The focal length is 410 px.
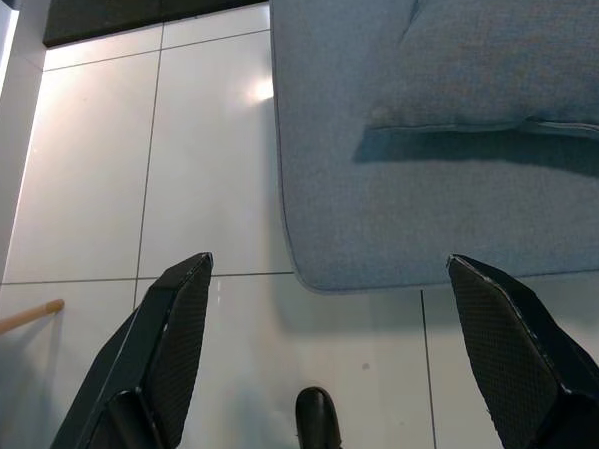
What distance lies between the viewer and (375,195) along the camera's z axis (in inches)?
15.81

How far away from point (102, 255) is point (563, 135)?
0.808m

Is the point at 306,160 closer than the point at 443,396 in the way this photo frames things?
Yes

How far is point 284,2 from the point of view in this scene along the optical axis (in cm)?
49.1

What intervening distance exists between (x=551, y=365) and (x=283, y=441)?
2.258 feet

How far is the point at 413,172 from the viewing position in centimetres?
39.9

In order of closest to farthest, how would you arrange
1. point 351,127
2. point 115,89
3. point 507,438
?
point 507,438
point 351,127
point 115,89

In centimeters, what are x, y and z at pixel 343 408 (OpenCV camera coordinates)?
(7.2, 30.1, 66.7)

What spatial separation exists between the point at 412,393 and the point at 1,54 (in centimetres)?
118.4

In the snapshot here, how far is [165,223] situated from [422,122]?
603 millimetres

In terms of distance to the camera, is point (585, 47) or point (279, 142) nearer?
point (585, 47)

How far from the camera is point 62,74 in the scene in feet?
3.255

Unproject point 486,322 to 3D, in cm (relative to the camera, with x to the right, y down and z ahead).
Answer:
(4.3, 2.2, 9.2)

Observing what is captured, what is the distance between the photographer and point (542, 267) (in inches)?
14.09

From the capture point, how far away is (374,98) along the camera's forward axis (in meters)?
0.389

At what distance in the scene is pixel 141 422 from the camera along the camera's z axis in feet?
0.232

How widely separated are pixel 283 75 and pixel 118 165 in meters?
0.562

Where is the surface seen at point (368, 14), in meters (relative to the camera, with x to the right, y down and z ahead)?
(0.081, -0.245, 0.463)

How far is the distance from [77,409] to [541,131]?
0.386m

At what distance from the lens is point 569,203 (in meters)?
0.364

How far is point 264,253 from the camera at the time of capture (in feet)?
2.494

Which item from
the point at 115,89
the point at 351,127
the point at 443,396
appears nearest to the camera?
the point at 351,127

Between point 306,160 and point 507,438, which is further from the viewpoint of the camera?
point 306,160
